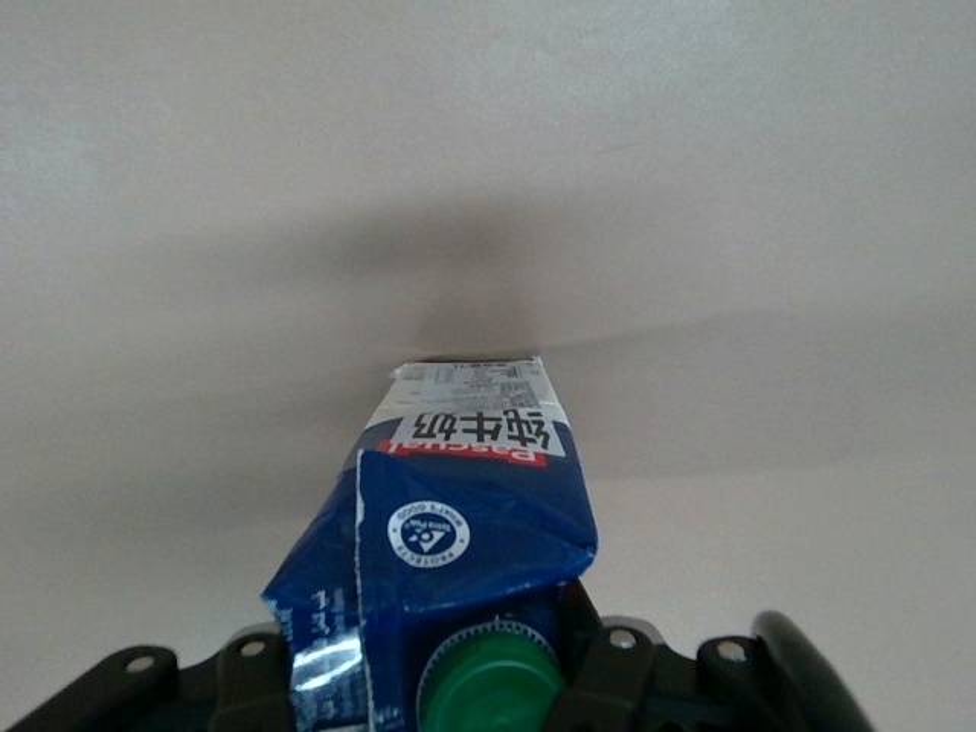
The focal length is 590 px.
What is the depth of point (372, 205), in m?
0.278
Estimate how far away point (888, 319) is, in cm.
28.4
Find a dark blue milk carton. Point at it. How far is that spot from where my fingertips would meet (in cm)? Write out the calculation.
Where the fingertips would meet: pixel (452, 583), depth ~ 16.4 cm
Dark blue milk carton: pixel (412, 601), depth ~ 11.5 cm
Forward = object depth - fingertip depth = 11.5 - 16.4 = -4.9 cm
Right of the fingertips ~ -0.5 cm
Down from the fingertips ~ -1.4 cm
Straight-line distance = sqrt(forward**2 + right**2 + down**2) = sqrt((-4.9)**2 + (-0.5)**2 + (-1.4)**2) = 5.1 cm
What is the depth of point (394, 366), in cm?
30.8
